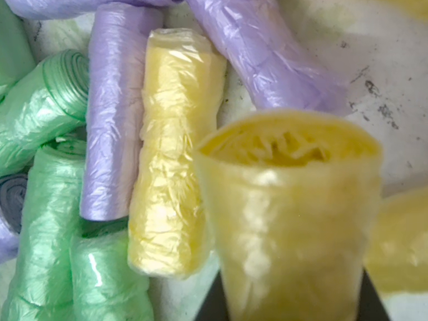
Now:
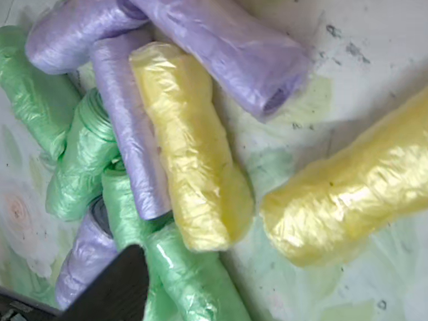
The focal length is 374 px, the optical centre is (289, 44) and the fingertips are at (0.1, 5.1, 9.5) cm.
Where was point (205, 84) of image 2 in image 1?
[219, 91]
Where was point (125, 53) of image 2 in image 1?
[140, 27]
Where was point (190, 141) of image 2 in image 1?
[187, 146]
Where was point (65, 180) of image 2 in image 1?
out of view
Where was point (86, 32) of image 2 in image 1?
out of view
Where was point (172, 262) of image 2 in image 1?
[102, 279]
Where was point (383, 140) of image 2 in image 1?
[408, 208]
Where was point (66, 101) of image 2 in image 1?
[17, 51]
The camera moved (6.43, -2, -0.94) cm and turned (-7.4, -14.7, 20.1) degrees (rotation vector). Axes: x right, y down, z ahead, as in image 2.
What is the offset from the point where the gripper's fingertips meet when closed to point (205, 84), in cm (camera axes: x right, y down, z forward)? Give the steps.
Match in image 1: (219, 91)
Lens distortion: small
Without the rotation = (219, 91) rotated by (7.4, 14.7, -20.1) degrees = (326, 47)
Shift in x = 326 - 205 = 121 px
Pixels from centre = 326 - 289 = 37 px
Depth = (focal length * move right - pixels from centre * move ahead) / shift = (374 * 6.43 - 37 * (-0.94)) / 121 = (2404.82 - (-34.78)) / 121 = 2439.6 / 121 = 20.2 cm
Right of the camera: about -4.5 cm
Down from the camera: about 2.0 cm
From the fingertips = (right, down, depth) - fingertips = (-4.5, 2.0, 20.2) - (0.1, 5.1, 9.5) = (-4.6, -3.1, 10.7) cm
Between the fingers? no
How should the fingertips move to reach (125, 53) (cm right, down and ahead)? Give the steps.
Match in image 1: (140, 27)
Lens distortion: small
Without the rotation = (140, 27) rotated by (7.4, 14.7, -20.1) degrees = (236, 15)
Shift in x = 236 - 125 = 111 px
Pixels from centre = 236 - 289 = -53 px
Depth = (focal length * move right - pixels from centre * move ahead) / shift = (374 * 6.43 - (-53) * (-0.94)) / 111 = (2404.82 - 49.82) / 111 = 2355 / 111 = 21.2 cm
Right of the camera = (x - centre x) * depth / focal length = (125 - 289) * 21.2 / 374 = -9.3 cm
Down from the camera = (y - centre y) * depth / focal length = (53 - 44) * 21.2 / 374 = 0.5 cm
From the fingertips = (right, down, depth) - fingertips = (-9.3, 0.5, 21.2) - (0.1, 5.1, 9.5) = (-9.4, -4.6, 11.7) cm
Between the fingers? no
